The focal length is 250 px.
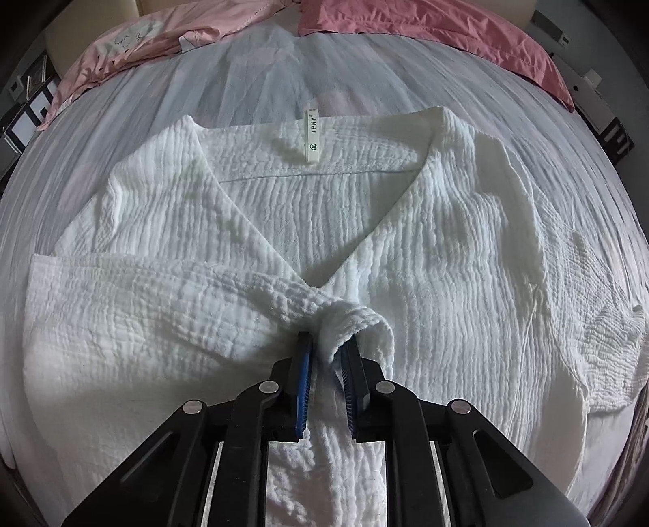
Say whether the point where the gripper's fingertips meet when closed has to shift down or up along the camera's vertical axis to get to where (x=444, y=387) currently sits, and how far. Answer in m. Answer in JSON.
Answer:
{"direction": "down", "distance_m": 0.028}

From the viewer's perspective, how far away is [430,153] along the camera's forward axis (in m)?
0.170

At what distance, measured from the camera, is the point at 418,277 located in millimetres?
137

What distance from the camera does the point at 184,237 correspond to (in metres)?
0.138

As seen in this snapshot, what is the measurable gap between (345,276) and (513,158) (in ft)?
0.683

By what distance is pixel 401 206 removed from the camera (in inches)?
5.98

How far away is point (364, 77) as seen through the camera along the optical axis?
206mm

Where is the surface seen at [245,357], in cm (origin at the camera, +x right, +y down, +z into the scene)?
(-3.8, 4.0, 11.1)

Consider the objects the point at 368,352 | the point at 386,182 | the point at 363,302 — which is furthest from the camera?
the point at 386,182

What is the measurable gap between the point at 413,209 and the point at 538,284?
0.387 ft

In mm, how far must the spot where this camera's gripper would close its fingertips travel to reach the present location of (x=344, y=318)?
30

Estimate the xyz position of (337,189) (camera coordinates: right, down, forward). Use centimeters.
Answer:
(0.8, -5.5, 15.4)

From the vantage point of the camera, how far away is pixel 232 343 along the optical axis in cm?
11.2

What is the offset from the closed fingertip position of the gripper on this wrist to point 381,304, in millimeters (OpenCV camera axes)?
(31, -19, 1)

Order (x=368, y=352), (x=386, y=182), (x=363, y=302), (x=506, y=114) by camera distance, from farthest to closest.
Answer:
(x=506, y=114) > (x=386, y=182) > (x=363, y=302) > (x=368, y=352)

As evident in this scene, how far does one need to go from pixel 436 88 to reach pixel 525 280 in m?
0.234

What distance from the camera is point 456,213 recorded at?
15.3 centimetres

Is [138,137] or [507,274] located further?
[138,137]

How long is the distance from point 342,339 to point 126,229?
0.536 ft

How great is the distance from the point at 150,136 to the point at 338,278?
230 millimetres

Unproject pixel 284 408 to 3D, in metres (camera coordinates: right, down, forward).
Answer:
(-0.013, 0.044, 0.073)

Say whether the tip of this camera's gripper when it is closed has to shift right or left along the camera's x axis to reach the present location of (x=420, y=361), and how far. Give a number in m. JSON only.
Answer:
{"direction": "right", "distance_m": 0.053}

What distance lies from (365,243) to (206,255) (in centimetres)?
9.4

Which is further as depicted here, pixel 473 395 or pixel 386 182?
pixel 386 182

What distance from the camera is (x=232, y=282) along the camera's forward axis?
12.0cm

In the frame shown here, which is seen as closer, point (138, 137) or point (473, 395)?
point (473, 395)

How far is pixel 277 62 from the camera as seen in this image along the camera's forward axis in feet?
0.709
